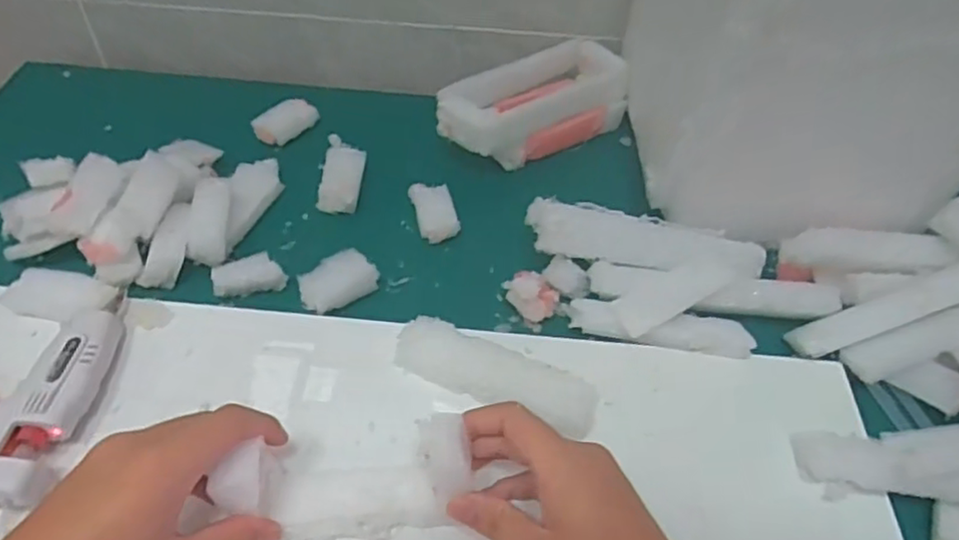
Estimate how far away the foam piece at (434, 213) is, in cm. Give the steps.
Edges: (419, 183), (437, 243)
Physical size ~ 4.9 cm
Size in pixels = sqrt((437 - 419)**2 + (243 - 183)**2) = 63 px
Focal length ~ 660 px
Distance from the camera = focal length * physical size / size in pixels = 660 * 4.9 / 63 = 51.3 cm
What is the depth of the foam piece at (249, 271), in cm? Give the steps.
Edges: (212, 289), (288, 276)
Physical size ~ 5.2 cm
Size in pixels = sqrt((288 - 212)**2 + (289 - 276)**2) = 77 px
Distance from the camera = focal length * physical size / size in pixels = 660 * 5.2 / 77 = 44.6 cm
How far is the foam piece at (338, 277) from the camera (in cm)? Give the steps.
Edges: (301, 301), (375, 265)
Physical size ~ 5.7 cm
Size in pixels = sqrt((375 - 301)**2 + (301 - 265)**2) = 82 px
Distance from the camera = focal length * physical size / size in pixels = 660 * 5.7 / 82 = 45.9 cm
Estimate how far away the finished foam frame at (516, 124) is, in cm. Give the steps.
Edges: (438, 134), (626, 64)
Physical size ~ 17.4 cm
Size in pixels = sqrt((626 - 438)**2 + (134 - 64)**2) = 201 px
Distance from the camera = focal length * physical size / size in pixels = 660 * 17.4 / 201 = 57.1 cm
